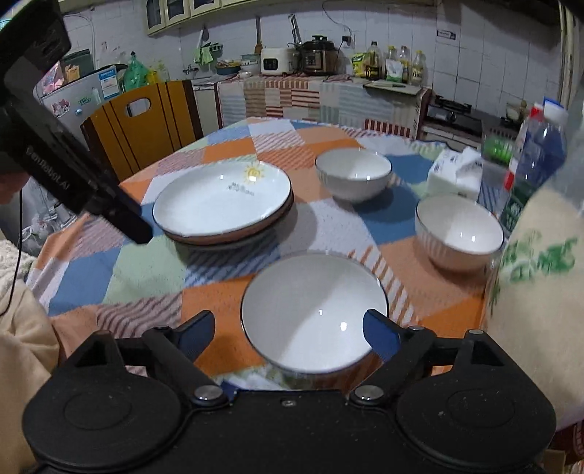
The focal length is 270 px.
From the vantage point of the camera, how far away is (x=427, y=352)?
0.246 ft

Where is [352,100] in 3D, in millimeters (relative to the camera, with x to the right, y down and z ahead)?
(343, -812, 1254)

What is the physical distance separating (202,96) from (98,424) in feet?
7.068

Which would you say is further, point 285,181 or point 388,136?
point 388,136

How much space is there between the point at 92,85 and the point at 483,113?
215.8 centimetres

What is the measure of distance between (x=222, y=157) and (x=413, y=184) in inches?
16.47

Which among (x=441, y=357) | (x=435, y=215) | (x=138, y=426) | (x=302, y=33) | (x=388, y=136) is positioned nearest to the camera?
(x=138, y=426)

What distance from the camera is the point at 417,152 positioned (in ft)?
1.832

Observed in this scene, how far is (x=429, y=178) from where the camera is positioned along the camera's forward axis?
405 millimetres

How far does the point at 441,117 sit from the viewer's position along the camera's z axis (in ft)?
3.650

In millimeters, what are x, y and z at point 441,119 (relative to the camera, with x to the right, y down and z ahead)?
(787, -694, 1114)

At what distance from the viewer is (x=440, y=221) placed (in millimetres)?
328

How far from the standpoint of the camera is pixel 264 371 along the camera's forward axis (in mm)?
233

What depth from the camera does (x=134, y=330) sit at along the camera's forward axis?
0.261m

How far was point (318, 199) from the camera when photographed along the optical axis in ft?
1.418

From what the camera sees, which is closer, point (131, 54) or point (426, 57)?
point (426, 57)

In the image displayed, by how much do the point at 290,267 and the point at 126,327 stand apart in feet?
0.655
